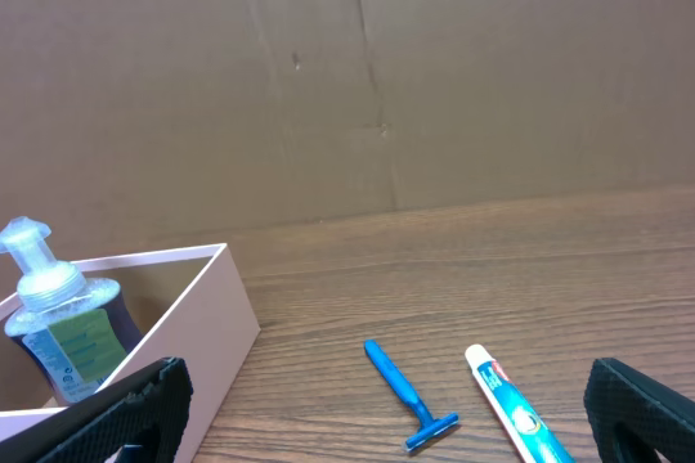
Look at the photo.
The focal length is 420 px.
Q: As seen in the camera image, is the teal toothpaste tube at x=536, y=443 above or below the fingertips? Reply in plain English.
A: The teal toothpaste tube at x=536, y=443 appears below the fingertips in the camera image.
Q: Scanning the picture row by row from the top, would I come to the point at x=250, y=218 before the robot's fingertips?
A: Yes.
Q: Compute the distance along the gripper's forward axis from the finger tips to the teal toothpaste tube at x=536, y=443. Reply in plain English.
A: Ignoring sideways offset, the teal toothpaste tube at x=536, y=443 is ahead of the fingertips along the gripper's pointing direction by 4.1 inches.
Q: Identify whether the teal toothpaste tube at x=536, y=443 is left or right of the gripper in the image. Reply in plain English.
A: In this image, the teal toothpaste tube at x=536, y=443 sits on the gripper's right.
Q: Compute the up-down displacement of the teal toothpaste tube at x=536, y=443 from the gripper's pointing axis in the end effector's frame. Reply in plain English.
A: The up/down offset of the teal toothpaste tube at x=536, y=443 from the tool axis, in the end effector's frame, is 5.9 inches down.
